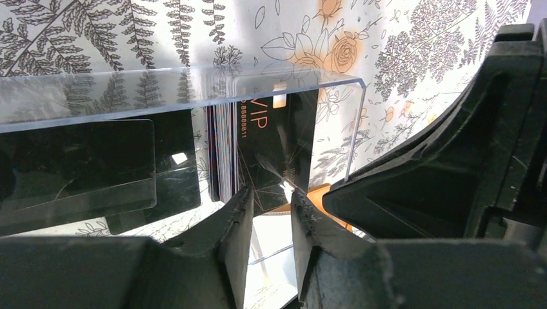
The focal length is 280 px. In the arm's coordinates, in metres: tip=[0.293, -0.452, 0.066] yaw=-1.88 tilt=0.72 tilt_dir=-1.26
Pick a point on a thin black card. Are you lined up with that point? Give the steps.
Thin black card: pixel (277, 141)
Where the gripper would land if lowered straight down: (253, 178)
Offset right in the image ≈ 0.016 m
Offset up in the image ≈ 0.020 m
Image right, in the arm's axes = (cos(yaw), sin(yaw)) = (cos(-1.88), sin(-1.88)) = (-0.304, -0.953)
Image up, in the arm's axes = (-sin(yaw), cos(yaw)) = (0.953, -0.304)
Move = offset right × image right + offset up × image up = 0.016 × (-0.304, -0.953) + 0.020 × (0.953, -0.304) = (0.014, -0.021) m
Goal = tip + move = (0.293, -0.452) + (0.014, -0.021) = (0.307, -0.473) m
Distance to move = √(0.014² + (-0.021)²) = 0.025 m
Lined up (within 0.02 m)? 0.025 ≥ 0.02, so no
